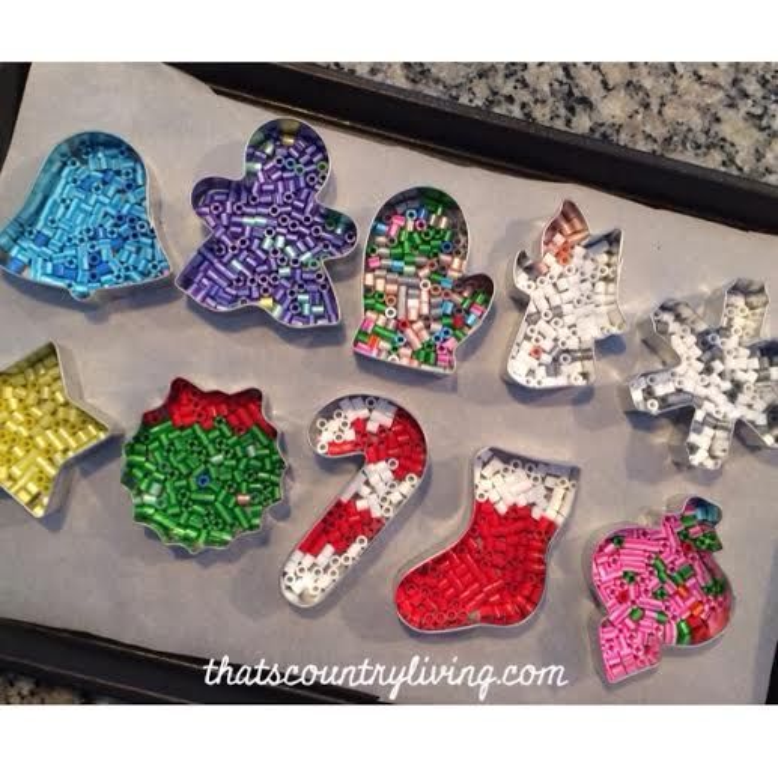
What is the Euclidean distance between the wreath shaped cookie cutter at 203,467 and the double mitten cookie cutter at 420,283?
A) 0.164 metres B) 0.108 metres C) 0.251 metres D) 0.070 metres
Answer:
B)
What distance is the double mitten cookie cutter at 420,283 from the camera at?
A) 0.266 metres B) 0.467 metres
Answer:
B)
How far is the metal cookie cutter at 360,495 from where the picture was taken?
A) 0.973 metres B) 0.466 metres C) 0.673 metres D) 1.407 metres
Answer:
B)
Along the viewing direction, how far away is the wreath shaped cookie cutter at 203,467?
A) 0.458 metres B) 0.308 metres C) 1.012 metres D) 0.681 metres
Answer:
A)
